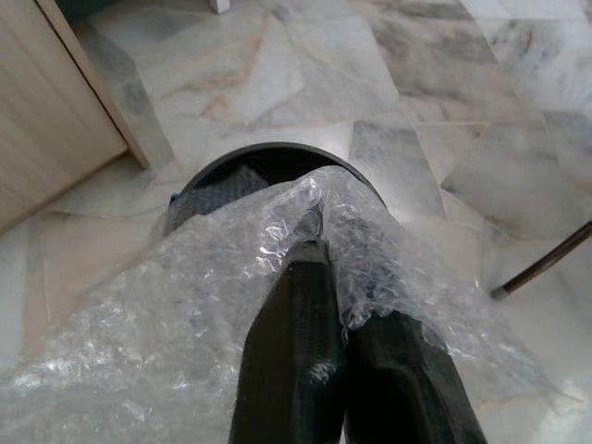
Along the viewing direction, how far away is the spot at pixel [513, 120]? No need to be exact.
roughly 0.93 m
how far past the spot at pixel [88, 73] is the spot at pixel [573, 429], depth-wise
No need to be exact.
roughly 0.18 m
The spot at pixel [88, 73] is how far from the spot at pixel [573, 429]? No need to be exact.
roughly 1.02 m
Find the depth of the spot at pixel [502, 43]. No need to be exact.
roughly 1.00 m
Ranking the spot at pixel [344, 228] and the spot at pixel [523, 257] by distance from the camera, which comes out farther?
the spot at pixel [523, 257]
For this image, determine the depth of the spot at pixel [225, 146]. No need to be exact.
roughly 0.82 m
